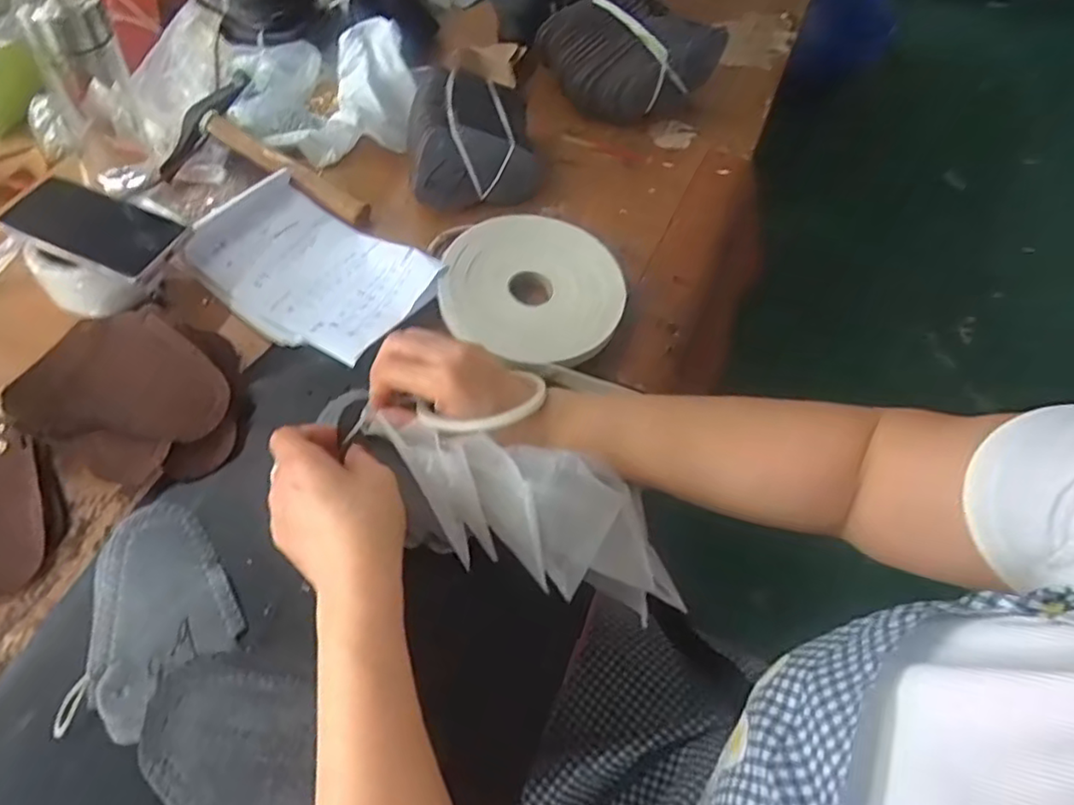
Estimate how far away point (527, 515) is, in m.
0.381
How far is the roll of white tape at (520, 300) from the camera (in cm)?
57.9
